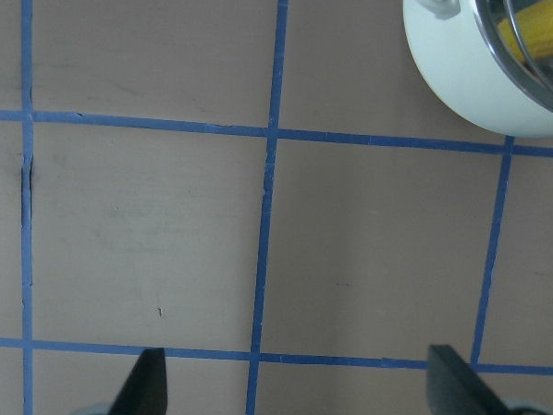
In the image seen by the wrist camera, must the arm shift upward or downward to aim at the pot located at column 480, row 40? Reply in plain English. The gripper, to aim squarely at the pot, must move in the image up.
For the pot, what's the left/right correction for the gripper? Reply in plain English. The arm's lateral step to align the jaws with the pot is 14.3 centimeters right.
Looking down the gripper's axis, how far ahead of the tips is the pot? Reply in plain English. Projected onto the approach axis, the distance from the fingertips to the pot comes to 15.5 centimeters.
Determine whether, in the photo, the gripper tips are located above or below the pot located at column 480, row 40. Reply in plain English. The gripper tips appear below the pot located at column 480, row 40 in the photo.
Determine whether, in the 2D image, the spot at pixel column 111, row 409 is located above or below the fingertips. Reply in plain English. The spot at pixel column 111, row 409 appears below the fingertips in the 2D image.
